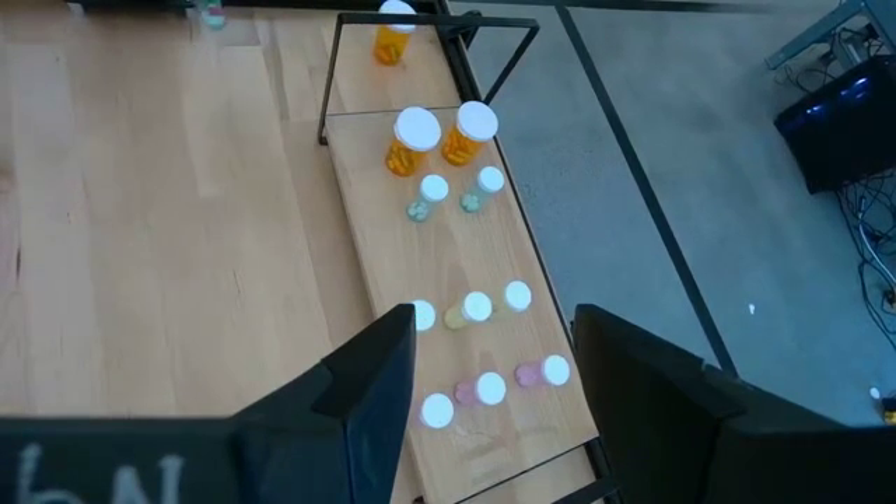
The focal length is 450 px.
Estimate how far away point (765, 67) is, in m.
2.707
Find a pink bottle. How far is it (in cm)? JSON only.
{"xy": [546, 371], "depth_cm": 40.3}
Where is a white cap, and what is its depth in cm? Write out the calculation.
Location: (417, 130)
Endpoints: (398, 119), (438, 139)
Apparent size = sqrt((438 - 398)**2 + (139 - 119)**2) = 45 px
Real size ~ 4.3 cm
Depth = focal length * real size / apparent size = 450 * 4.3 / 45 = 43.0 cm
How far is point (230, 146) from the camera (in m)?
0.483
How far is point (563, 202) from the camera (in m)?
1.817
